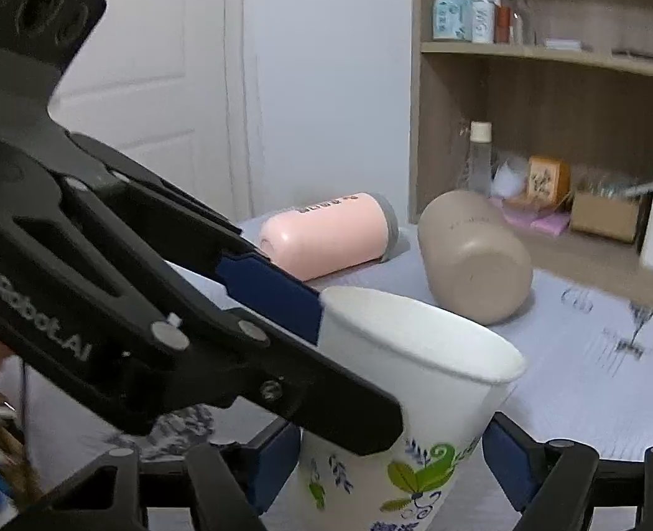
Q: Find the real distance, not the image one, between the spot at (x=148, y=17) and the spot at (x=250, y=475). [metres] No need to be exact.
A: approx. 1.41 m
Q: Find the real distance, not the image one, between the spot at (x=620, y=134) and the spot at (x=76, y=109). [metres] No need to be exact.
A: approx. 1.31 m
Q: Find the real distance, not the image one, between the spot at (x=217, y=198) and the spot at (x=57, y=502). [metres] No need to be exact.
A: approx. 1.53 m
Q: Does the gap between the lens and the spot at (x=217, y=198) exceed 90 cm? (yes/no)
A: yes
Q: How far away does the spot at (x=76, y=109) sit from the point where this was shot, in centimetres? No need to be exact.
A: approx. 109 cm
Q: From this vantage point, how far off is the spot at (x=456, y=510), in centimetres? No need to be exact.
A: approx. 18 cm
